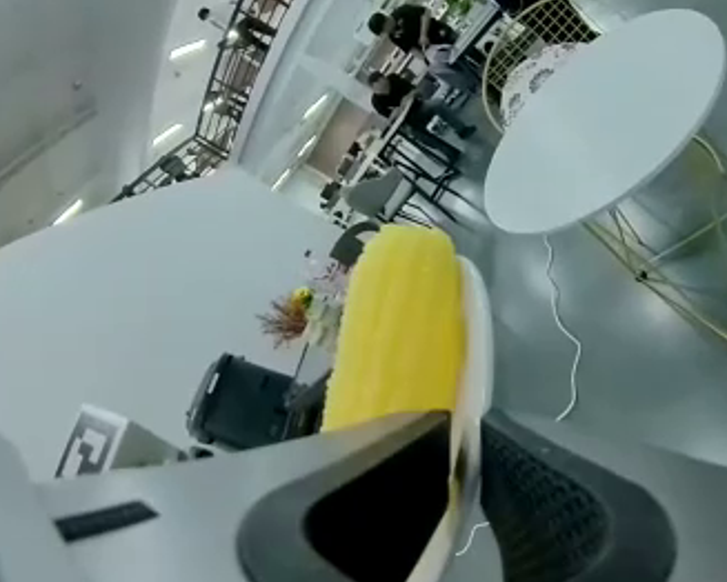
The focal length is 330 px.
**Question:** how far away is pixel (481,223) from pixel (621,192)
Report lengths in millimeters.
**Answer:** Approx. 1896 mm

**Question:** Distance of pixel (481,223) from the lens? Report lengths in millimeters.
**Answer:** Approx. 2094 mm

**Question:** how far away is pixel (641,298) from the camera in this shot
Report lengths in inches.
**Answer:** Approx. 30.9 in

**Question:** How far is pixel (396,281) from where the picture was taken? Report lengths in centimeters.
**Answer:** Approx. 12.8 cm

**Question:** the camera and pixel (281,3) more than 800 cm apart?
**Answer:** No

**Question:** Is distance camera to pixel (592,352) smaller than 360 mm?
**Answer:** No

